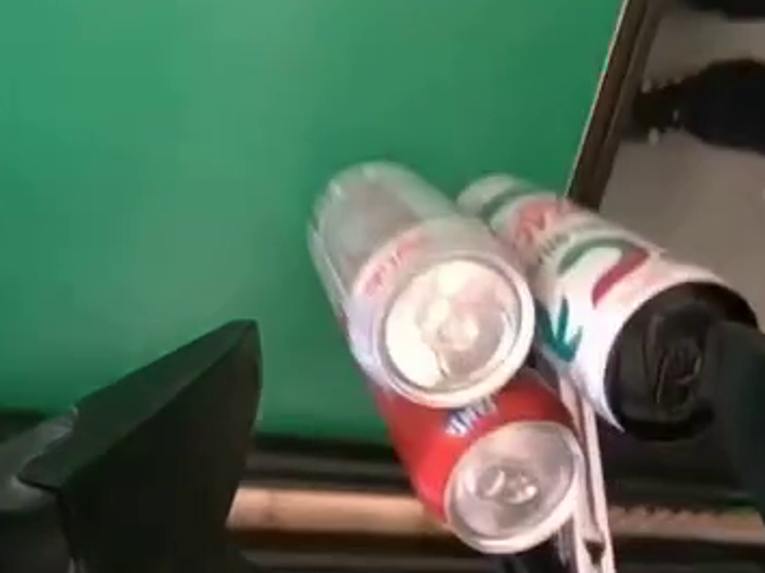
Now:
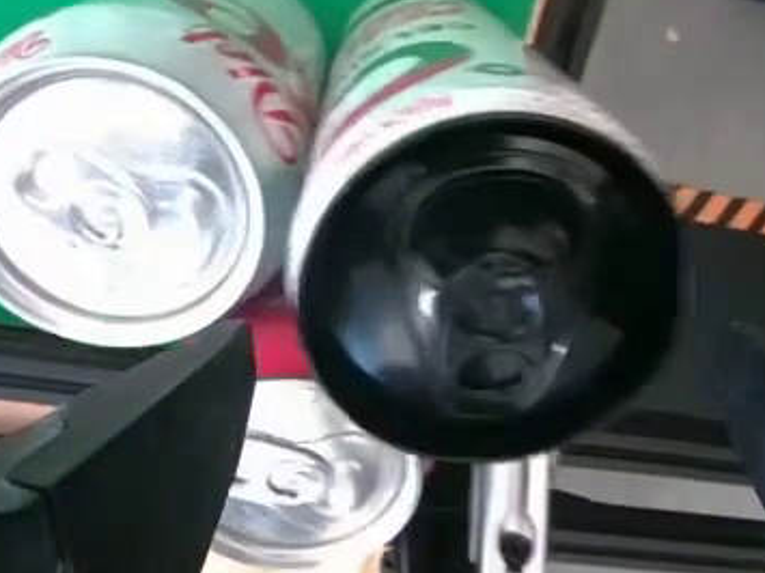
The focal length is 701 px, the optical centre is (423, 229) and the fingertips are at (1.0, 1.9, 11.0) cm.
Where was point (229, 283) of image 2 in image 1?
[507, 362]
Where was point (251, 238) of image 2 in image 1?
[520, 338]
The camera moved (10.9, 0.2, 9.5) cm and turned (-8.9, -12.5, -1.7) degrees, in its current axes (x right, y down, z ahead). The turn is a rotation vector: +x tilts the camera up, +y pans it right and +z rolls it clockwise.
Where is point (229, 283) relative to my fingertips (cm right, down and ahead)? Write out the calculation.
In image 1: (507, 362)
Lens distortion: small
Without the rotation = (507, 362) rotated by (8.9, 12.5, 1.7) degrees = (664, 260)
Disparity in x = 664 - 229 = 435 px
Pixels from centre = 664 - 423 = 241 px
Depth = (focal length × move right - pixels from centre × move ahead) / disparity = (701 × 10.9 - 241 × 9.5) / 435 = (7640.9 - 2289.5) / 435 = 5351.4 / 435 = 12.3 cm
Right of the camera = (x - centre x) × depth / focal length = (229 - 423) × 12.3 / 701 = -3.4 cm
Down from the camera = (y - centre y) × depth / focal length = (283 - 229) × 12.3 / 701 = 0.9 cm
Offset = (right, down, depth) - fingertips = (-3.4, 0.9, 12.3) - (1.0, 1.9, 11.0) = (-4.4, -1.0, 1.3) cm
Would the fingertips close on that exact spot? no
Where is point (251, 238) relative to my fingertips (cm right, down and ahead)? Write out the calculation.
In image 1: (520, 338)
Lens distortion: small
Without the rotation = (520, 338) rotated by (8.9, 12.5, 1.7) degrees = (679, 236)
Disparity in x = 679 - 251 = 428 px
Pixels from centre = 679 - 423 = 256 px
Depth = (focal length × move right - pixels from centre × move ahead) / disparity = (701 × 10.9 - 256 × 9.5) / 428 = (7640.9 - 2432) / 428 = 5208.9 / 428 = 12.2 cm
Right of the camera = (x - centre x) × depth / focal length = (251 - 423) × 12.2 / 701 = -3.0 cm
Down from the camera = (y - centre y) × depth / focal length = (238 - 229) × 12.2 / 701 = 0.2 cm
Offset = (right, down, depth) - fingertips = (-3.0, 0.2, 12.2) - (1.0, 1.9, 11.0) = (-4.0, -1.7, 1.2) cm
Would the fingertips close on that exact spot? no
